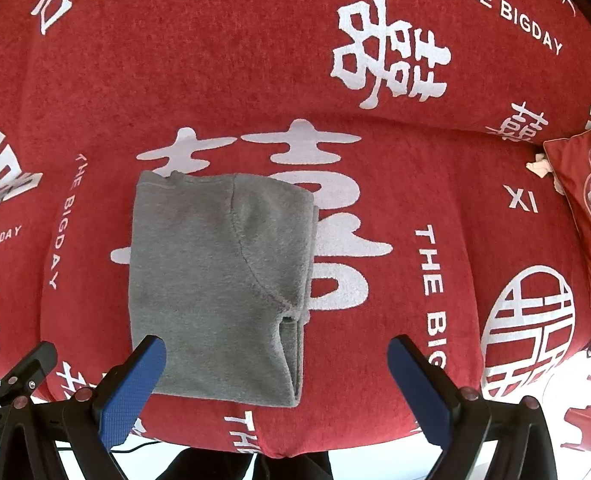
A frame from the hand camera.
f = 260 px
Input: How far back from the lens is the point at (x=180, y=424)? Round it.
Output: about 28 centimeters
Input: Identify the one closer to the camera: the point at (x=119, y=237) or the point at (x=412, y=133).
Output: the point at (x=119, y=237)
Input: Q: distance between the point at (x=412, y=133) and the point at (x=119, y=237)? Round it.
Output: about 53 centimeters
